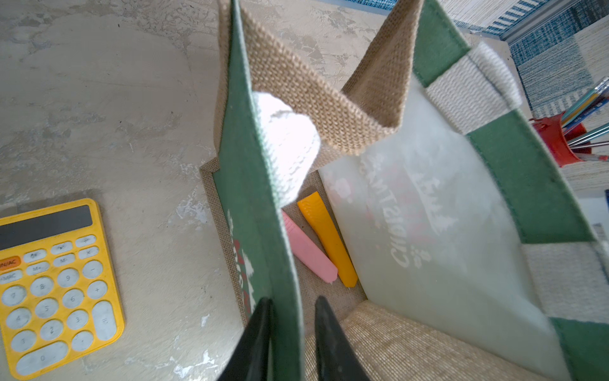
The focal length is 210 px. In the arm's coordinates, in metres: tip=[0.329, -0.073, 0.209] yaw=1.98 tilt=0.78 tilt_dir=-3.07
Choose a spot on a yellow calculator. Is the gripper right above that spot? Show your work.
Yellow calculator: pixel (62, 319)
Where the gripper would land: (247, 266)
Offset right in the image ~ -0.171 m
Offset up in the image ~ -0.040 m
Image right, in the arm's axes = (cos(yaw), sin(yaw)) = (cos(1.98), sin(1.98)) = (-0.398, 0.917)
Image up, in the arm's axes = (-sin(yaw), cos(yaw)) = (-0.917, -0.398)
Move = offset right * image right + offset up * image up = -0.171 * (-0.398, 0.917) + (-0.040) * (-0.917, -0.398) = (0.105, -0.141) m
New position = tip + move = (0.329, -0.073) + (0.105, -0.141) = (0.434, -0.214) m
Length of the move = sqrt(0.105**2 + (-0.141)**2) = 0.176 m
Lined up (within 0.02 m)? 0.176 >= 0.02, so no
